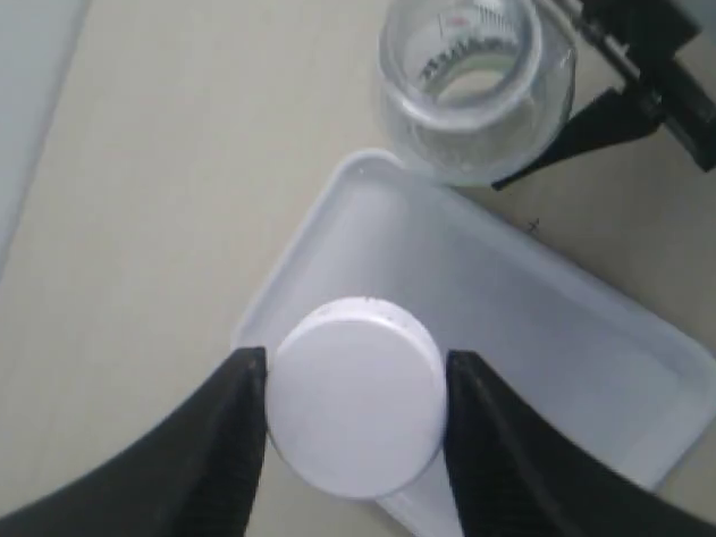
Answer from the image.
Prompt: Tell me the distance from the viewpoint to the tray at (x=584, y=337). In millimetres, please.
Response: That's 326 millimetres.

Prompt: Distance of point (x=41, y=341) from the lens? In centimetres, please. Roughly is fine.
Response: It's 46 centimetres away.

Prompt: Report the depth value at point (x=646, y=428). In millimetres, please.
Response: It's 319 millimetres away.

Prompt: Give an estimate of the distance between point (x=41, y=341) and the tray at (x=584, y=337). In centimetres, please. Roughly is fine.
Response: Best guess: 41 centimetres.

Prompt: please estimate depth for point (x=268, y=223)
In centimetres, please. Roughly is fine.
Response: Somewhere near 39 centimetres.

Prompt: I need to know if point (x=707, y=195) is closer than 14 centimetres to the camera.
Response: Nope.

